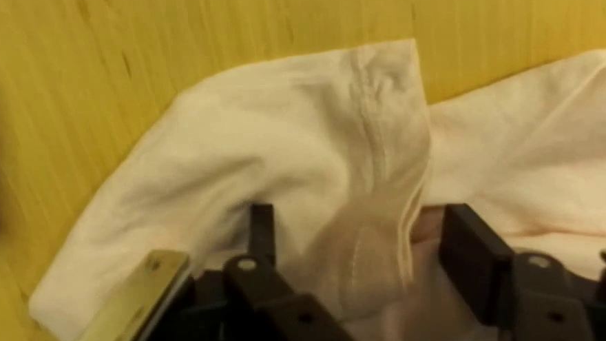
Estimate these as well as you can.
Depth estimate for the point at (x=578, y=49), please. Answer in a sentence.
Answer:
The distance between the lens and the point at (x=578, y=49) is 17.9 centimetres.
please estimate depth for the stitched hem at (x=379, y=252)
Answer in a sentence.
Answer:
In camera coordinates, the stitched hem at (x=379, y=252) has a depth of 16.1 centimetres.
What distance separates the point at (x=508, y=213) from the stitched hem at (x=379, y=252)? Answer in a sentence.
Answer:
As the crow flies, the point at (x=508, y=213) to the stitched hem at (x=379, y=252) is 4.6 centimetres.
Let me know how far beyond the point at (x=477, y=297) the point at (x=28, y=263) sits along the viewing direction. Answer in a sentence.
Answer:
The point at (x=28, y=263) sits deeper in the scene than the point at (x=477, y=297), by 3.9 centimetres.
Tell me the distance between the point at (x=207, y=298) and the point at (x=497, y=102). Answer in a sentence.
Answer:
Going straight from the point at (x=207, y=298) to the point at (x=497, y=102) covers 11.1 centimetres.
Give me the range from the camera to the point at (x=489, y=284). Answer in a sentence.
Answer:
The distance between the lens and the point at (x=489, y=284) is 13.8 centimetres.
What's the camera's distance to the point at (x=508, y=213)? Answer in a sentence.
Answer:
The point at (x=508, y=213) lies at roughly 17.0 centimetres from the camera.
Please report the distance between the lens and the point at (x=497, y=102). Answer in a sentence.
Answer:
From the lens, the point at (x=497, y=102) is about 16.7 centimetres away.
